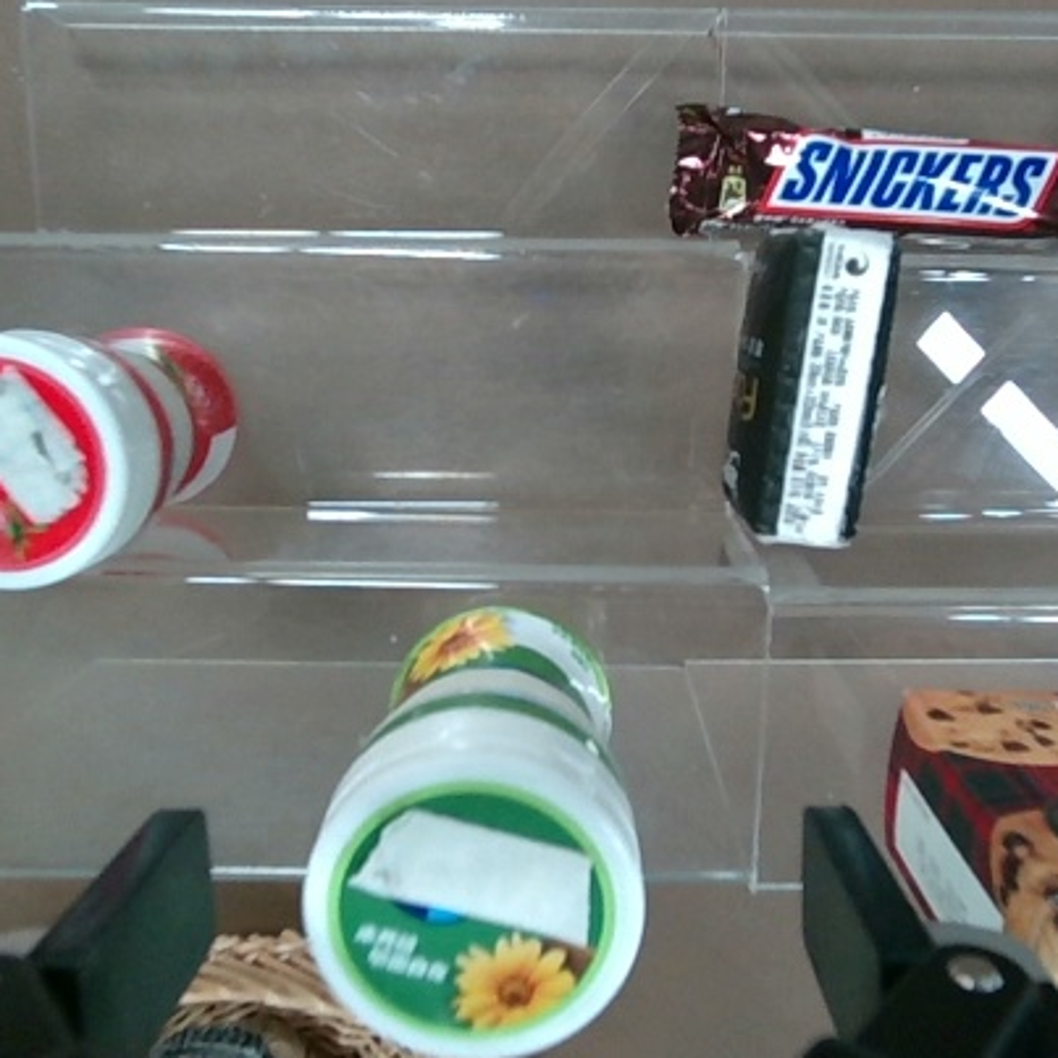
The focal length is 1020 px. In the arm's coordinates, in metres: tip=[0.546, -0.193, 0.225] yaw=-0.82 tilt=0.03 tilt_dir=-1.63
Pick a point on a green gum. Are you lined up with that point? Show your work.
Green gum: at (481, 870)
Going straight down, the gripper lands at: (511, 812)
Error right in the image ≈ -0.005 m
Error up in the image ≈ -0.009 m
Image right, in the arm's axes = (cos(yaw), sin(yaw)) = (cos(-0.82), sin(-0.82)) = (0.682, -0.731)
Image up, in the arm's axes = (-sin(yaw), cos(yaw)) = (0.731, 0.682)
Move = error right · image right + error up · image up = -0.005 · (0.682, -0.731) + (-0.009) · (0.731, 0.682) = (-0.010, -0.002) m
New position = tip + move = (0.546, -0.193) + (-0.010, -0.002) = (0.536, -0.195) m
Distance to move = √((-0.010)² + (-0.002)²) = 0.010 m
Lined up (within 0.02 m)? 0.010 < 0.02, so yes
